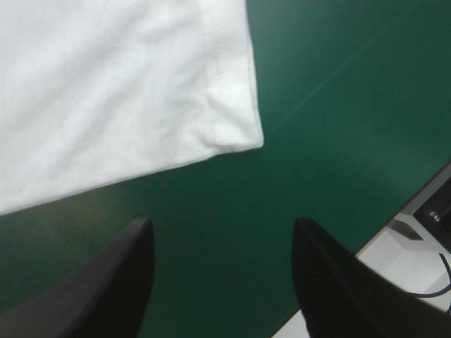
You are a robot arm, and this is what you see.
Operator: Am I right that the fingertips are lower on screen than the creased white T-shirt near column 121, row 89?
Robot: Yes.
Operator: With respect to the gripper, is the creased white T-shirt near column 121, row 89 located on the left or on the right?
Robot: left
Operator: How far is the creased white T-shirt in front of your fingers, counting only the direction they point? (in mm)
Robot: 54 mm.
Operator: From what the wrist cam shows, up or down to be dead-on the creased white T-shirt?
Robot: Up.
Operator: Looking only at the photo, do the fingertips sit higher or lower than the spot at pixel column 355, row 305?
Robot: Higher.
